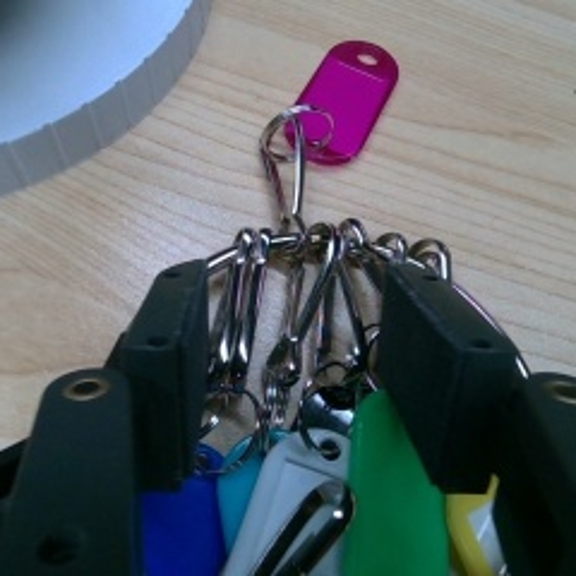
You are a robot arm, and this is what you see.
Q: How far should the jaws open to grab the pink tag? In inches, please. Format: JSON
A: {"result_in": 0.8}
